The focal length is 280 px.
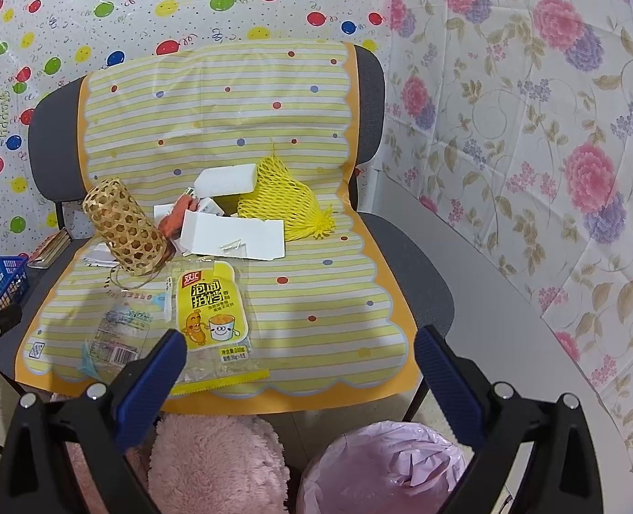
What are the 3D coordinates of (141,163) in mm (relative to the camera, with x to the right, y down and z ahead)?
(-317, -171, 425)

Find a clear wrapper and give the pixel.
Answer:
[118, 339]

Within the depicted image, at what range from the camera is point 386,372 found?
295 mm

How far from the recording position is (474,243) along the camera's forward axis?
1.860ft

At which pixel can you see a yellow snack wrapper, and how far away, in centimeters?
[210, 307], 27.6 centimeters

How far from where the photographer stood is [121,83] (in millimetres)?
346

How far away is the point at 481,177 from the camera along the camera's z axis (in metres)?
0.508

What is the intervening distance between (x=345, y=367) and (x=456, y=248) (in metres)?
0.474

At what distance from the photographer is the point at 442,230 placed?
0.662 meters

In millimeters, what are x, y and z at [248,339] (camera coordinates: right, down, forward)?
(-63, 78, 252)

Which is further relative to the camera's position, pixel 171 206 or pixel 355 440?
pixel 171 206

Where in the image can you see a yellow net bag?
(283, 202)

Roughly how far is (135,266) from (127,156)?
0.226 metres

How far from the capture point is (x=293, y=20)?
1.625 feet

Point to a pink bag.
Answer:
(384,477)

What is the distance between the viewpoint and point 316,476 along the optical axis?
0.336 m

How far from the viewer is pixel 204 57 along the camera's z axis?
0.384 metres

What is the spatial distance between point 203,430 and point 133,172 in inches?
17.80

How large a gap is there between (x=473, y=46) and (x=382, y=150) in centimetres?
45.6

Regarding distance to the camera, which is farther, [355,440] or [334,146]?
[334,146]

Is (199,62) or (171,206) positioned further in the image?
(171,206)
